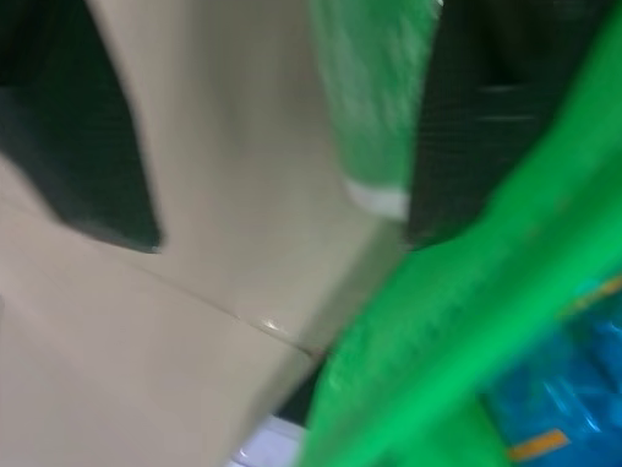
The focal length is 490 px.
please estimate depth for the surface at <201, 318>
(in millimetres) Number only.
248
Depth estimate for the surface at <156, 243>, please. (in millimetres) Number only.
101
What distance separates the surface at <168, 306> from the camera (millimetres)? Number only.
247
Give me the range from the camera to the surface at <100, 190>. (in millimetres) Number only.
77
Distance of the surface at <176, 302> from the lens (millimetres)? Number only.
244
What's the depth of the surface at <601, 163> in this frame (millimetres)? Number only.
79
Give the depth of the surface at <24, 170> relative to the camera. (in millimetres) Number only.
72
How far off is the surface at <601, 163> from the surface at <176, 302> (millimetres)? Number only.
207
